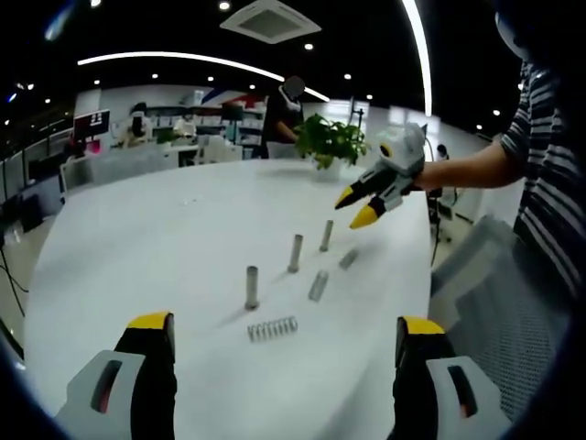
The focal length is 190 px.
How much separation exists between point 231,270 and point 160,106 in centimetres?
513.7

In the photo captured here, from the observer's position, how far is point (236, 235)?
0.364 meters

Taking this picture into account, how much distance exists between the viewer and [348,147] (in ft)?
2.731

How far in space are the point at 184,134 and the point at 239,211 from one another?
3492 millimetres

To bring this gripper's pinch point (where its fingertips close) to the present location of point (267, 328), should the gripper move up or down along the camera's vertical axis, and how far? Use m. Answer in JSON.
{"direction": "down", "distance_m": 0.051}

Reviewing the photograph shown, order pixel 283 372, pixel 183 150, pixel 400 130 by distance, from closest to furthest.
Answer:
pixel 283 372 → pixel 400 130 → pixel 183 150

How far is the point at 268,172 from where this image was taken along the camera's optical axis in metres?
0.974

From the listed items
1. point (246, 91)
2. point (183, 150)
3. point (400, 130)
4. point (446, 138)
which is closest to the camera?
point (400, 130)

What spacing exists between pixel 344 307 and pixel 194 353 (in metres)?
0.186

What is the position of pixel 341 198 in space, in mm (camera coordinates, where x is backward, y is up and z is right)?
(-339, 52, 91)

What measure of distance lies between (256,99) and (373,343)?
5813mm

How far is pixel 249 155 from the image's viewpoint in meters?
4.682

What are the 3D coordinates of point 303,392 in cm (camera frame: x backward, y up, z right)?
(-12.6, -14.6, 1.2)

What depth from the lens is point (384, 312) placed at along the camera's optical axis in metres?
0.221

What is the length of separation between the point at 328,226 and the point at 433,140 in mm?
4709

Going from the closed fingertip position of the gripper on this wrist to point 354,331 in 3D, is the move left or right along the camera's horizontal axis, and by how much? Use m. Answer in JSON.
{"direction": "right", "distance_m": 0.071}

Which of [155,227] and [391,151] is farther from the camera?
[155,227]

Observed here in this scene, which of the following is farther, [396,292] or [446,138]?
[446,138]

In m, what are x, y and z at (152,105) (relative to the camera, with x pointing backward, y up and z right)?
(-3.025, 2.874, -3.261)

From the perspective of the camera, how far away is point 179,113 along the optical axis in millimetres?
3581

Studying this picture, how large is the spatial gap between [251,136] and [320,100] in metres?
2.195

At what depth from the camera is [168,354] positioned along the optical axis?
6.2 cm

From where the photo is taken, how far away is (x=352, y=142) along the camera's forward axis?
83.0cm

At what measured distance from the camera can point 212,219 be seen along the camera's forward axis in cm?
41.3

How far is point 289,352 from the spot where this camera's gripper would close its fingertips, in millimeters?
83

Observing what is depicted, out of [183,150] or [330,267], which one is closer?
[330,267]

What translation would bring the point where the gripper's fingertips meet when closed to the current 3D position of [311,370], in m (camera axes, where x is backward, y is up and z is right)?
(-0.032, -0.078, 0.017)
